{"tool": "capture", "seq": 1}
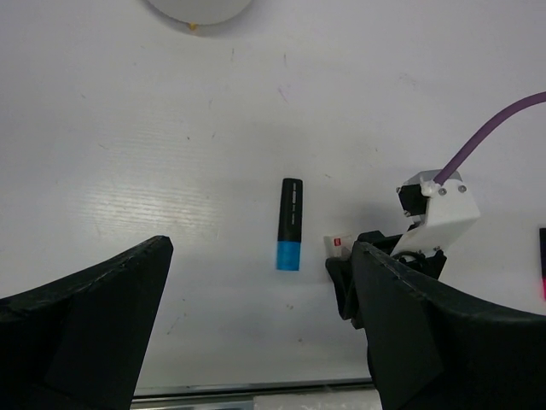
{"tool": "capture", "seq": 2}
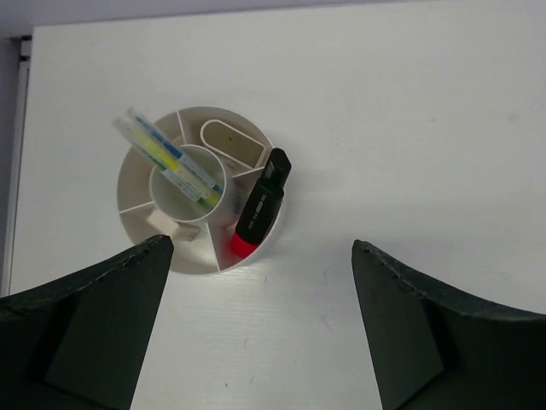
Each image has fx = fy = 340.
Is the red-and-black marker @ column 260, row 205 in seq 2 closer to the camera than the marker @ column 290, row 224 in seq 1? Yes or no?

yes

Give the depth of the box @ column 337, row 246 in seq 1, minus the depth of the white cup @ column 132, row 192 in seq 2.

10.0 centimeters

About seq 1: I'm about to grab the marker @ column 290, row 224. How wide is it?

2.5 centimeters

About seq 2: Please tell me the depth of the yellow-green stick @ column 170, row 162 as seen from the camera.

25.9 centimeters

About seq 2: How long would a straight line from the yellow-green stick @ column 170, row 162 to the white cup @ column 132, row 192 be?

6.6 centimeters

